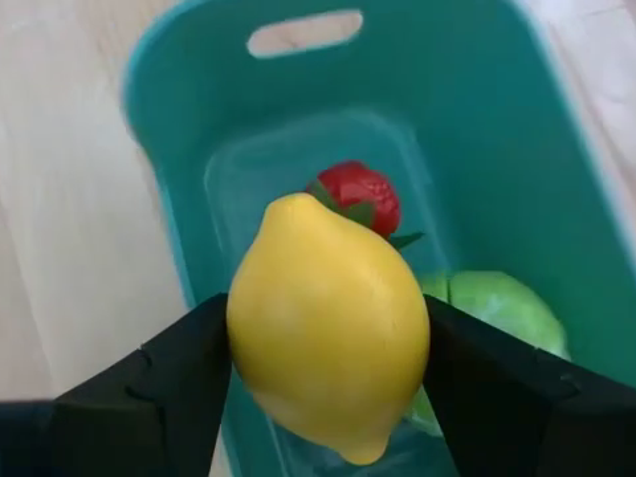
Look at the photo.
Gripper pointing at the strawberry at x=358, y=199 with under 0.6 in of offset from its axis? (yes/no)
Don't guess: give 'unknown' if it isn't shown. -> no
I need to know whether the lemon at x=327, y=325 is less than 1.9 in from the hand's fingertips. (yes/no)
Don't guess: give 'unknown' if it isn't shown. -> yes
